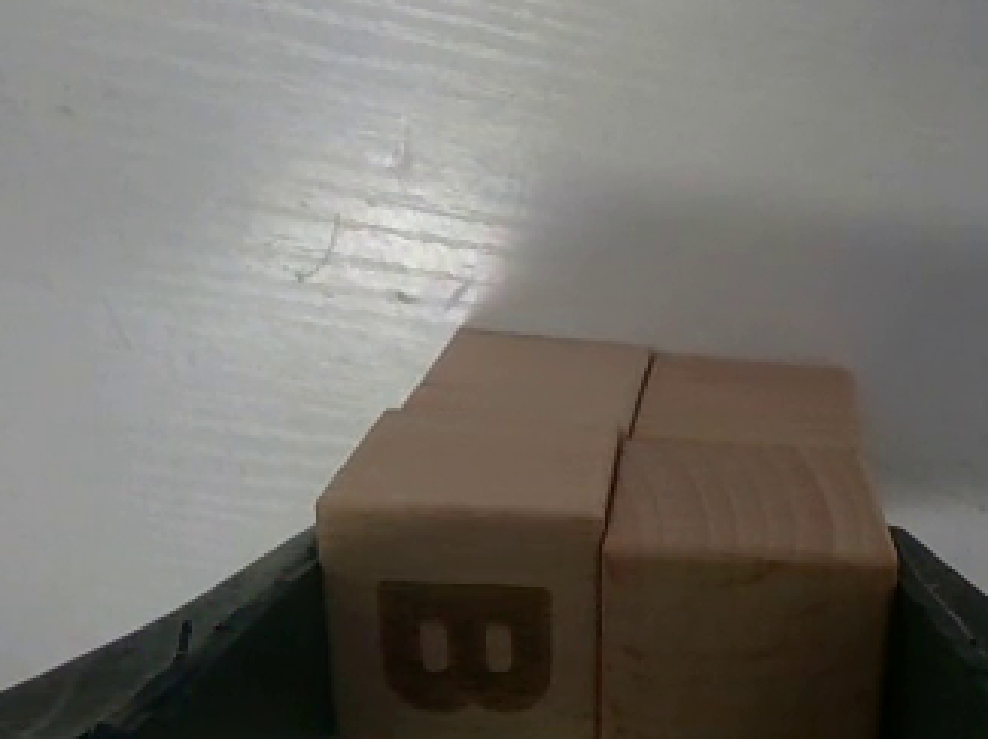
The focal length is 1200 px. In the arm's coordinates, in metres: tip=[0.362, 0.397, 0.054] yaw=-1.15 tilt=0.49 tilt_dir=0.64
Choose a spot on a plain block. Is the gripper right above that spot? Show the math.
Plain block: at (743, 606)
Going straight down, the gripper lands at: (611, 552)
Gap right in the image ≈ 0.018 m
Gap up in the image ≈ 0.007 m (measured parallel to the ground, though from here the point appears below the landing spot)
Image right, in the arm's axes = (cos(yaw), sin(yaw)) = (cos(-1.15), sin(-1.15)) = (0.408, -0.913)
Image up, in the arm's axes = (-sin(yaw), cos(yaw)) = (0.913, 0.408)
Move = gap right * image right + gap up * image up = 0.018 * (0.408, -0.913) + 0.007 * (0.913, 0.408) = (0.014, -0.014) m
New position = tip + move = (0.362, 0.397) + (0.014, -0.014) = (0.376, 0.383) m
Distance to move = sqrt(0.014^2 + (-0.014)^2) = 0.01980 m
Lined up (within 0.02 m)? 0.01980 < 0.02, so yes
